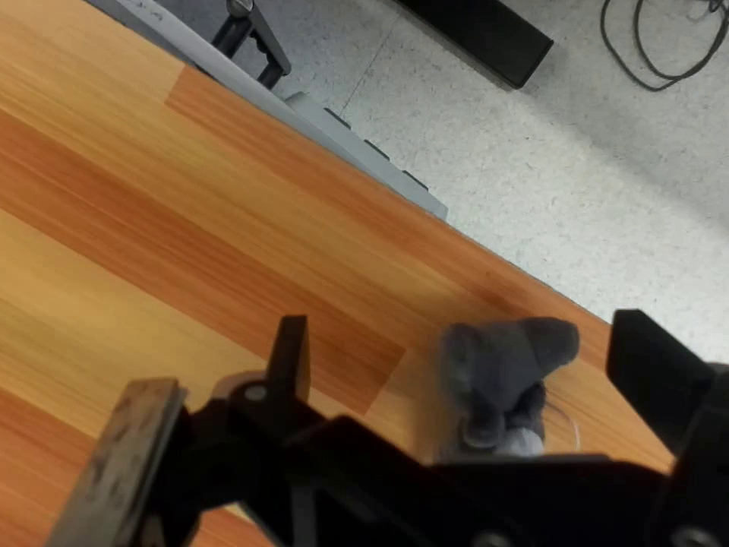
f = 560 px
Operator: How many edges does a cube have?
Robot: A cube has 12 edges.
Operator: Depth comparison between the surface at column 515, row 63 and the point seen at column 502, row 364: which is farther?
Robot: surface at column 515, row 63
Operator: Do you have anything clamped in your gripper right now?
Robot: No, your jaws are wide apart and nothing appears to be clamped between them.
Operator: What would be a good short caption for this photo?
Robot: Open gripper above a wood-patterned tabletop
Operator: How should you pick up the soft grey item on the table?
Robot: Close your jaws gently around its body, since it is soft and will squash as you grip it.
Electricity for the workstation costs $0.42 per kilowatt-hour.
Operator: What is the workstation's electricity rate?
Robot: $0.42 per kilowatt-hour
